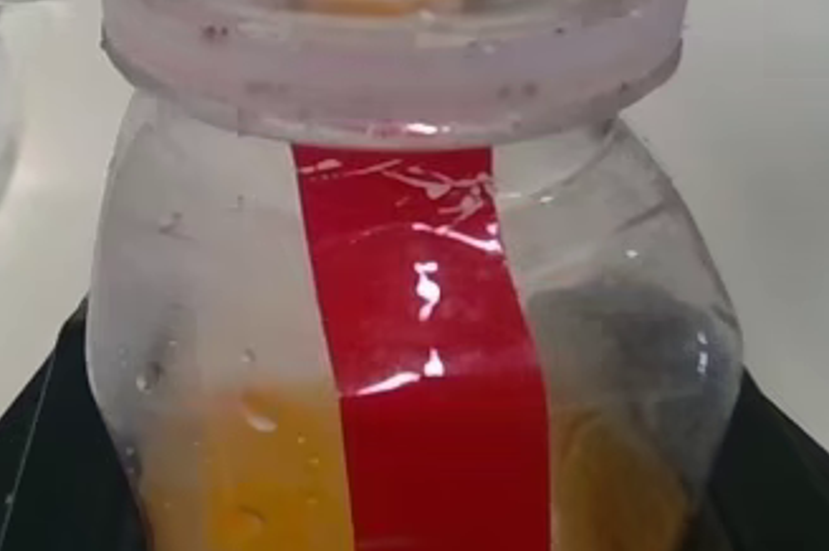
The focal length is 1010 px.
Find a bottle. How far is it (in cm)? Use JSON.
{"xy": [415, 332], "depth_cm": 5.7}
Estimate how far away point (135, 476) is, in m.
0.065
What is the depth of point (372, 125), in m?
0.060
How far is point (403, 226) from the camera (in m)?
0.060
